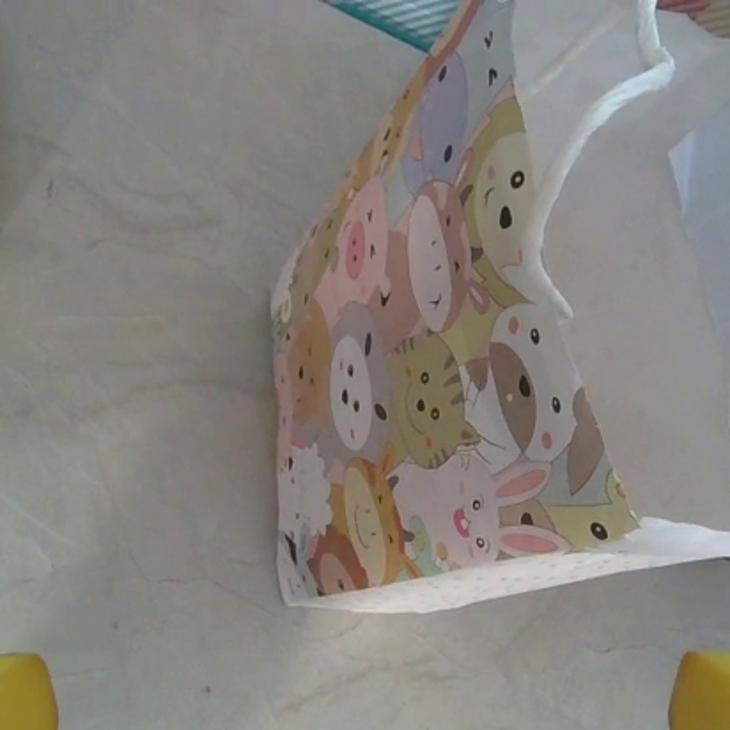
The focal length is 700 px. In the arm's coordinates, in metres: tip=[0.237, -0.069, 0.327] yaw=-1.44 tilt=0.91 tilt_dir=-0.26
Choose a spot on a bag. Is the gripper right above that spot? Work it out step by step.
Bag: pixel (486, 438)
Spot straight below the gripper: (98, 692)
Gap right in the image ≈ 0.089 m
Gap up in the image ≈ 0.078 m
Image right, in the arm's axes = (cos(yaw), sin(yaw)) = (cos(-1.44), sin(-1.44)) = (0.130, -0.991)
Image up, in the arm's axes = (-sin(yaw), cos(yaw)) = (0.991, 0.130)
Move = gap right × image right + gap up × image up = 0.089 × (0.130, -0.991) + 0.078 × (0.991, 0.130) = (0.089, -0.078) m
New position = tip + move = (0.237, -0.069) + (0.089, -0.078) = (0.326, -0.147) m
Length of the move = √(0.089² + (-0.078)²) = 0.118 m
Lined up (within 0.02 m)? 0.118 ≥ 0.02, so no
